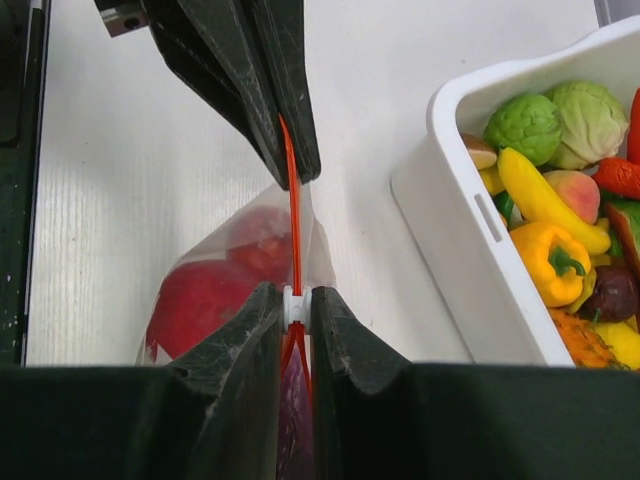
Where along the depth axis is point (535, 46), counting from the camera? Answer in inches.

23in from the camera.

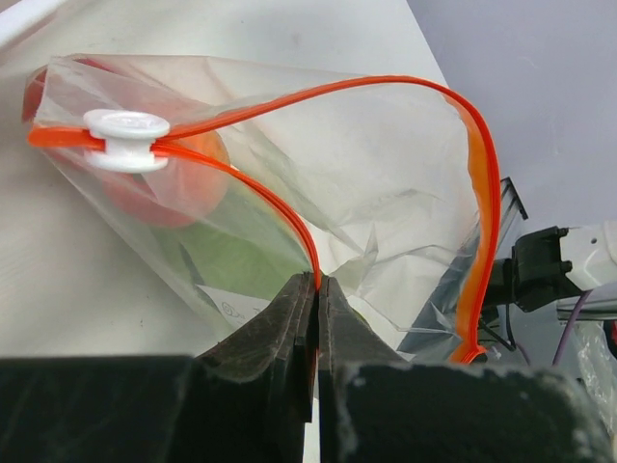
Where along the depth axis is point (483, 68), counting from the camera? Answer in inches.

28in from the camera.

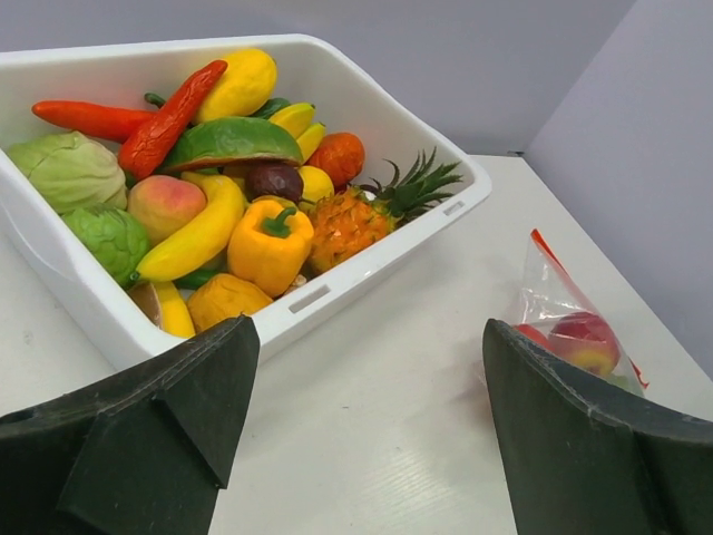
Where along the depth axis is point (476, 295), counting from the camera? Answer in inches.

25in from the camera.

